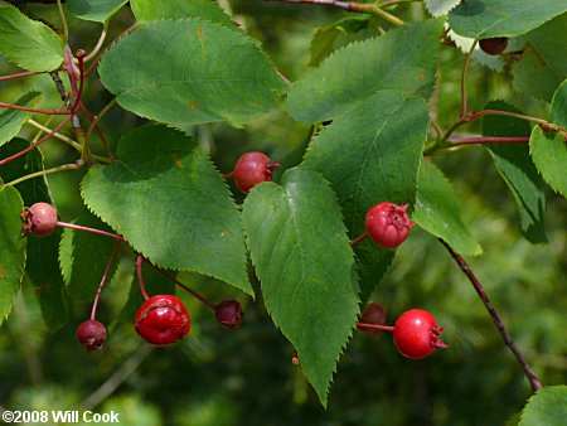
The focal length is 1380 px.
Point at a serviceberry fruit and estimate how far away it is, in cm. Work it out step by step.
Location: (163, 320)
Edge pixels: (134, 322), (189, 318)
Span in the image = sqrt((189 - 134)^2 + (322 - 318)^2) = 55 px
Actual span: about 1.1 cm
Distance = focal length * actual span / span in the image = 1380 * 1.1 / 55 = 27.6 cm
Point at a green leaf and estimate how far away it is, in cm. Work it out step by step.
Location: (305, 267)
Edge pixels: (285, 174), (325, 403)
Span in the image = sqrt((325 - 285)^2 + (403 - 174)^2) = 232 px
Actual span: about 4.5 cm
Distance = focal length * actual span / span in the image = 1380 * 4.5 / 232 = 26.8 cm
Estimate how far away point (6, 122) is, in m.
0.274
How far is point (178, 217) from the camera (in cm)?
26.8
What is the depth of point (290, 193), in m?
0.271
